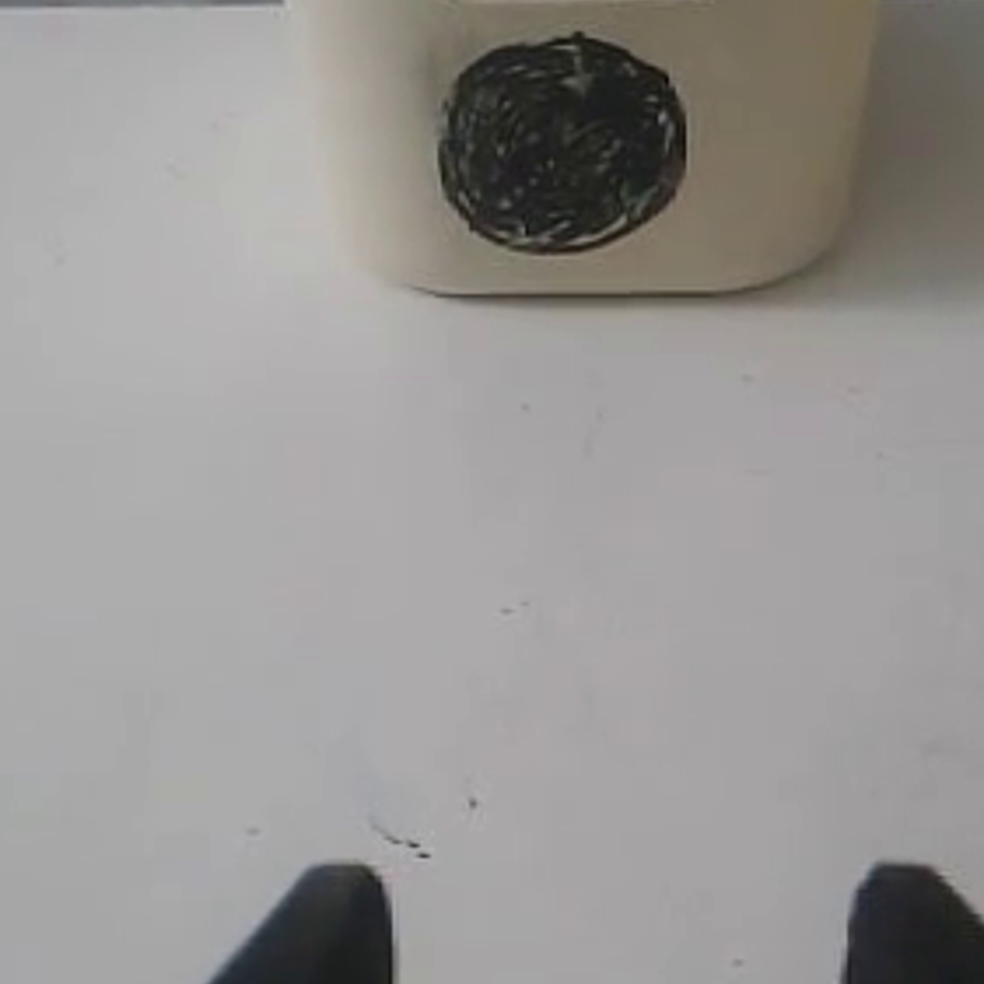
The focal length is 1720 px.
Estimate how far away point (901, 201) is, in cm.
55.0
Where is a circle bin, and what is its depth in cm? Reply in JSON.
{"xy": [520, 141], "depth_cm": 45.8}
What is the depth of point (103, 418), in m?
0.457
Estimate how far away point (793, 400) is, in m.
0.458
